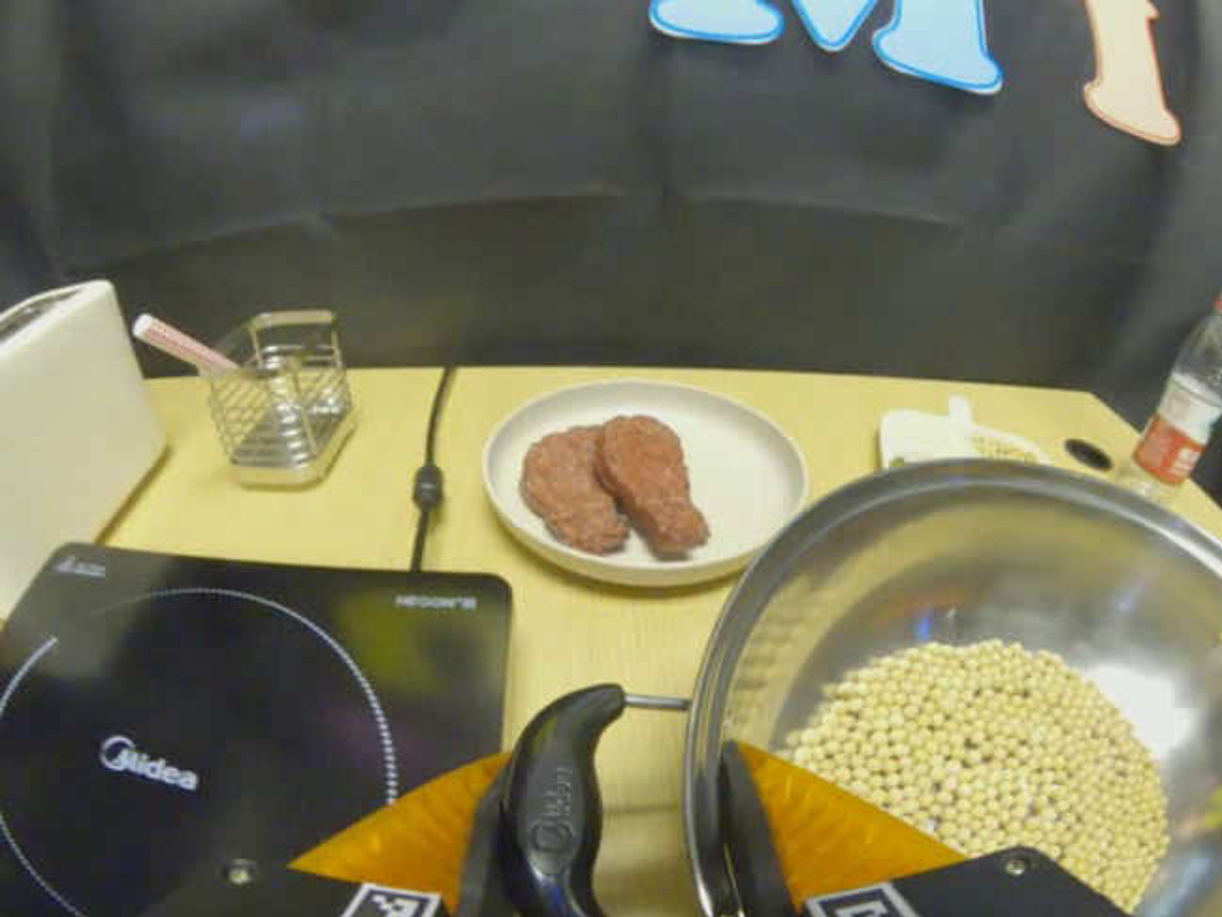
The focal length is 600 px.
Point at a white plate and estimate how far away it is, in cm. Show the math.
Position in the image: (746, 464)
Edge pixels: (484, 483), (806, 483)
Size in pixels = 806 - 484 = 322 px
Actual size ≈ 20.8 cm
Depth = focal length × actual size / size in pixels = 600 × 20.8 / 322 = 38.8 cm
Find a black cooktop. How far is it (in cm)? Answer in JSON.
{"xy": [219, 703], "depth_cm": 18.0}
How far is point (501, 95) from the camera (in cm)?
40.4
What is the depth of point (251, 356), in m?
0.39
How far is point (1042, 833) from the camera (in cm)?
13.9
